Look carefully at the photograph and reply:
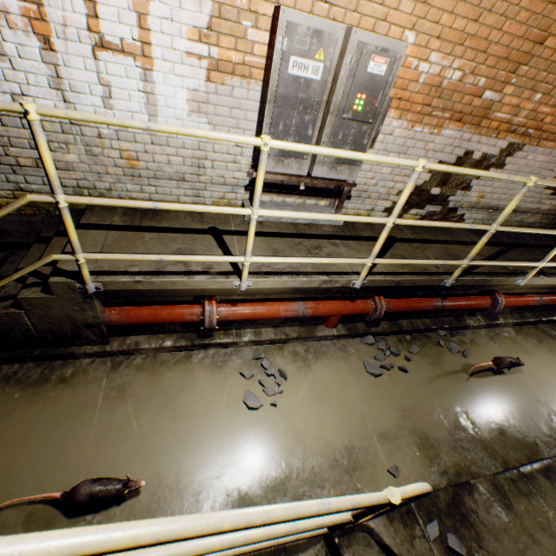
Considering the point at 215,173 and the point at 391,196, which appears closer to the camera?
the point at 215,173

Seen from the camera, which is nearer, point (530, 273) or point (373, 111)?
point (373, 111)

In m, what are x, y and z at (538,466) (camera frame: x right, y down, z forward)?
(2.54, 1.84, 2.71)

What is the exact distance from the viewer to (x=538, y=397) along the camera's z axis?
351 centimetres

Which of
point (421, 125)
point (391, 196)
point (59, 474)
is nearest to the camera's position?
point (59, 474)

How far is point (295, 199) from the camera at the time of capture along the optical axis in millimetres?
3725

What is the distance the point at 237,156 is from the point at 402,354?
125 inches

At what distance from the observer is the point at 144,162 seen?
302 centimetres

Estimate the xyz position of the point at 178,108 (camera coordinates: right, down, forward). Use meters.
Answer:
(-0.98, -1.67, 2.74)

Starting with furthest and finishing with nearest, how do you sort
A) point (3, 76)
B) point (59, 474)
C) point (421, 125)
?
point (421, 125)
point (3, 76)
point (59, 474)

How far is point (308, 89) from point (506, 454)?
416 cm

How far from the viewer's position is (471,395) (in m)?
3.33

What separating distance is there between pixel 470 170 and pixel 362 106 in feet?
4.00

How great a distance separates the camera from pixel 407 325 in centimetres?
384

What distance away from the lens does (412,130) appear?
134 inches

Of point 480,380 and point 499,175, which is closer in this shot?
point 499,175

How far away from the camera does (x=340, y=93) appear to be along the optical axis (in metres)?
2.69

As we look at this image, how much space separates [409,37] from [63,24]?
9.94ft

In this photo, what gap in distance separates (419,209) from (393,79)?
6.90 ft

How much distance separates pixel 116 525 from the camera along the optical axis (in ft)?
1.96

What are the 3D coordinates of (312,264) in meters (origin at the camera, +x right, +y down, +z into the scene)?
(0.37, -0.14, 2.99)

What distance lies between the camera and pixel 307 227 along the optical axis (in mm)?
3570

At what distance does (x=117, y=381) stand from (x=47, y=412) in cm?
54
